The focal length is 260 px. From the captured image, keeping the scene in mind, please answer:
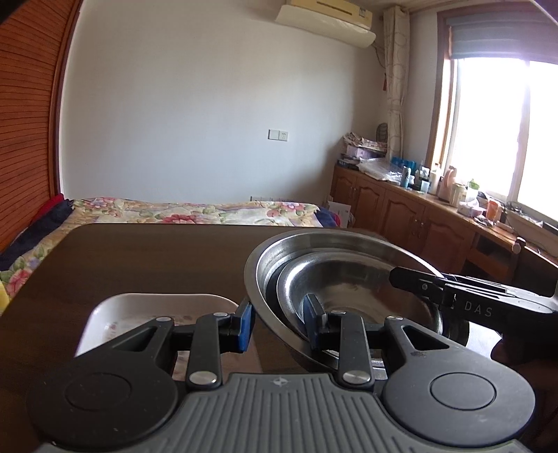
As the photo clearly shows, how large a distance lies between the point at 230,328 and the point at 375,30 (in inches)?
106.92

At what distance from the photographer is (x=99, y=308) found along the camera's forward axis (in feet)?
0.600

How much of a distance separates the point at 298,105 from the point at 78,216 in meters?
1.760

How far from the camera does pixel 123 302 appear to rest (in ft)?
0.684

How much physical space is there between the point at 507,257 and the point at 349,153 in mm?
1509

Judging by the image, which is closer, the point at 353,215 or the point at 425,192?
the point at 425,192

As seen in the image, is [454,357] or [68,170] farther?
[68,170]

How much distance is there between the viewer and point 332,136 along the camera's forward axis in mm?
2103

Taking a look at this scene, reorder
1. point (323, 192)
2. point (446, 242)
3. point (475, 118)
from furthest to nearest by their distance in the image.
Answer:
1. point (323, 192)
2. point (475, 118)
3. point (446, 242)

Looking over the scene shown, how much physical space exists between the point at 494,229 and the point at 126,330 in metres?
1.442

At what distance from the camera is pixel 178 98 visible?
5.284 ft

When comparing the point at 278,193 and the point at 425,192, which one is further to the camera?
the point at 278,193

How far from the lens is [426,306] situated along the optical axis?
0.192m

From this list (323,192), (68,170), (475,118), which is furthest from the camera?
(323,192)

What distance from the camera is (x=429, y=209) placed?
4.221 ft

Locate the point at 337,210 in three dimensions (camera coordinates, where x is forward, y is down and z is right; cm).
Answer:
(208.7, -27.6, 43.1)

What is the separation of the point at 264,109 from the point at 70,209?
155.2 centimetres

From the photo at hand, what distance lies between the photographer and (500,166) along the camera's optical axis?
1.185 meters

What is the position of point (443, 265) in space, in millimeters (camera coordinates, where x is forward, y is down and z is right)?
(1193, 107, 839)

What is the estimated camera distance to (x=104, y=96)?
1385 mm

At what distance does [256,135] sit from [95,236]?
177.3 centimetres

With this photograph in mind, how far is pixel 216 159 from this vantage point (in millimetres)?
1910

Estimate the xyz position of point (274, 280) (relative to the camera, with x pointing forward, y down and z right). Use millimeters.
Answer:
(188, 25, -7)
